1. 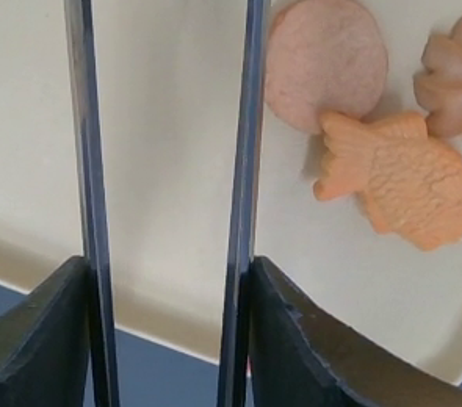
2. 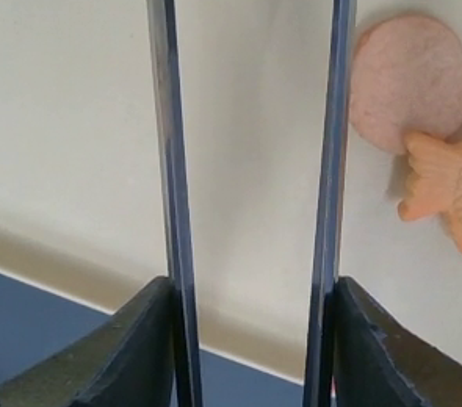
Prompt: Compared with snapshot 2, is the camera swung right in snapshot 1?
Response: yes

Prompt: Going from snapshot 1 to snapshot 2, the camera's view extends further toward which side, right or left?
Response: left

